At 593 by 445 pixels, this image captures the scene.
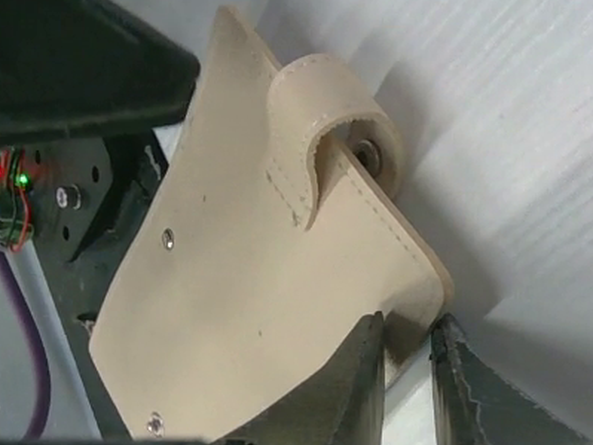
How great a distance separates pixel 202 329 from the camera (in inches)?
8.08

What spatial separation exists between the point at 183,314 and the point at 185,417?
0.04 meters

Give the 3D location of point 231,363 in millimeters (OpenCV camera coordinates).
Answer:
(-19, 42, 196)

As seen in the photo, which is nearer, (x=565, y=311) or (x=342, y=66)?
(x=565, y=311)

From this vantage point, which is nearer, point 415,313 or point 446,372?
point 446,372

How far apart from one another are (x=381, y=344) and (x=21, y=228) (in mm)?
239

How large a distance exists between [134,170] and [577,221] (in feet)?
0.58

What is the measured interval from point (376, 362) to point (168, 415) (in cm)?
13.0

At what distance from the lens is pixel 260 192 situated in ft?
0.58

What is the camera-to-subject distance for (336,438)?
0.252ft

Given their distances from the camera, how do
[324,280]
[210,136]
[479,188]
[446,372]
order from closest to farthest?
[446,372] → [479,188] → [324,280] → [210,136]

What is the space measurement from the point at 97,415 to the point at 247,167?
0.17m

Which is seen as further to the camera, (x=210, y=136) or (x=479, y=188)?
(x=210, y=136)

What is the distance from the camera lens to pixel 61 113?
0.15m

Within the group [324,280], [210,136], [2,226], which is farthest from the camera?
[2,226]

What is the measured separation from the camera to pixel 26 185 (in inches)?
12.35

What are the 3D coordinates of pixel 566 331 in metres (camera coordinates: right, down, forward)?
(0.055, 0.022, 0.123)

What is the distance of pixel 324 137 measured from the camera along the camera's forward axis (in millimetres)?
151

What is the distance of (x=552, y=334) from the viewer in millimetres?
126

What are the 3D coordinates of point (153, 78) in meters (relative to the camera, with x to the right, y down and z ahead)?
(-0.030, -0.031, 0.151)

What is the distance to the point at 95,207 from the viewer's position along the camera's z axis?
0.862 ft

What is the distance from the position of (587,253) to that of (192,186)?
0.12 meters

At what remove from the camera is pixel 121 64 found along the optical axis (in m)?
0.15
